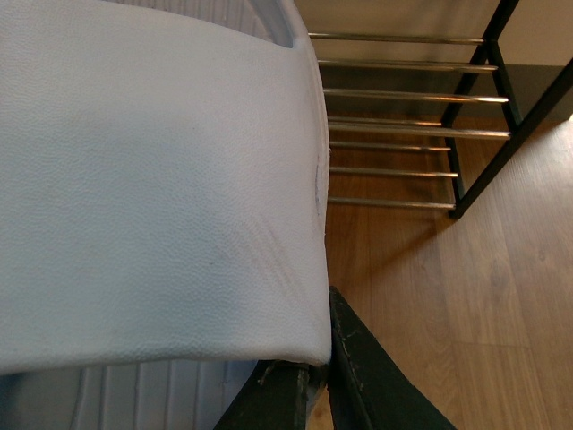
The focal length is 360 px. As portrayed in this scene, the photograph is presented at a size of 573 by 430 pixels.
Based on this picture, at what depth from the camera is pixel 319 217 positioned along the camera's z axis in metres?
0.085

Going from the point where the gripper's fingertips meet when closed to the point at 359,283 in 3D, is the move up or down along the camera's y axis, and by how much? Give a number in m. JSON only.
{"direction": "down", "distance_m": 0.077}

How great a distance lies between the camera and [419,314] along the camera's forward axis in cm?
52.5

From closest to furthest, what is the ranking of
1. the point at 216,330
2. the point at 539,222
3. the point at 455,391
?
the point at 216,330, the point at 455,391, the point at 539,222

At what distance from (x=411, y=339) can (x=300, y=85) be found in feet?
1.626

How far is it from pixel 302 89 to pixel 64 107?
55 mm

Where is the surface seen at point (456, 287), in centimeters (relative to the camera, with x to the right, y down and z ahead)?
(26.0, 10.4, 54.4)

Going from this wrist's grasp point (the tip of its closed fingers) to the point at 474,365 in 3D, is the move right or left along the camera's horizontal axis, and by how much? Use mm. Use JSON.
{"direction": "right", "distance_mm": 253}

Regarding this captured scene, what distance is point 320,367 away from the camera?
0.072 meters

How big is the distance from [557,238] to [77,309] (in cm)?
70.7

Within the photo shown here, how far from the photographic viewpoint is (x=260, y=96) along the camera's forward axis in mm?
82

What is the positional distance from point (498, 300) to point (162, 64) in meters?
0.595

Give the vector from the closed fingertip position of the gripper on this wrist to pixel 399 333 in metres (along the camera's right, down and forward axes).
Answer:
(0.155, 0.142, 0.412)

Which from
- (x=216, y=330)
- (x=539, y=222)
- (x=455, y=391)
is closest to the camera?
(x=216, y=330)

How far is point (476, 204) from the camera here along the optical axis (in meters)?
0.613

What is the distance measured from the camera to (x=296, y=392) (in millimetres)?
61

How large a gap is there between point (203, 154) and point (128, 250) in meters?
0.023

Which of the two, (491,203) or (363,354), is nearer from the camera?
(363,354)

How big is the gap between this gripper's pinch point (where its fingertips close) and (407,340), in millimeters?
465

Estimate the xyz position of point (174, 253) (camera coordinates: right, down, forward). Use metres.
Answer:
(-0.020, 0.006, 0.063)

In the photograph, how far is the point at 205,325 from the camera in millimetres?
61

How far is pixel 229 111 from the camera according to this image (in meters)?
0.076

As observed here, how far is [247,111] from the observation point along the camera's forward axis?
3.07 inches

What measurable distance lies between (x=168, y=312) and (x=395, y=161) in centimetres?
64.7

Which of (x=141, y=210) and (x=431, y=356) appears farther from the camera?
(x=431, y=356)

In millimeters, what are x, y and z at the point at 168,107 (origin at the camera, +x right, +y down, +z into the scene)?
(-24, -22, 71)

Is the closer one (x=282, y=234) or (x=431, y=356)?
(x=282, y=234)
